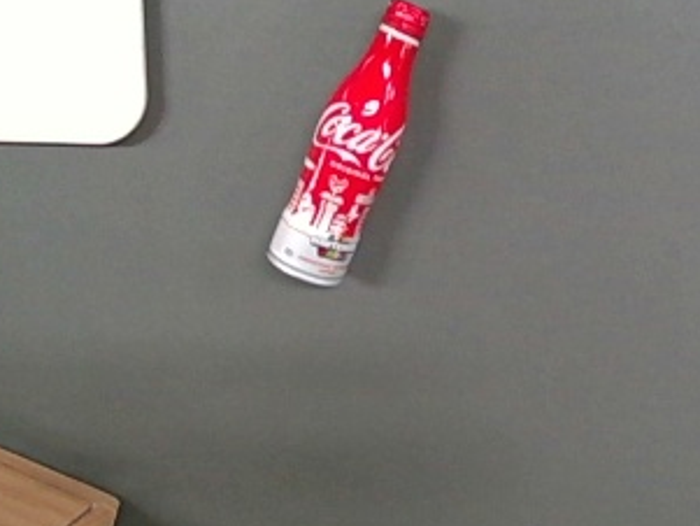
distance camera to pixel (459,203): 601 mm
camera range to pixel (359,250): 624 mm
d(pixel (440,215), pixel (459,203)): 15 mm
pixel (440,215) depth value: 606 mm
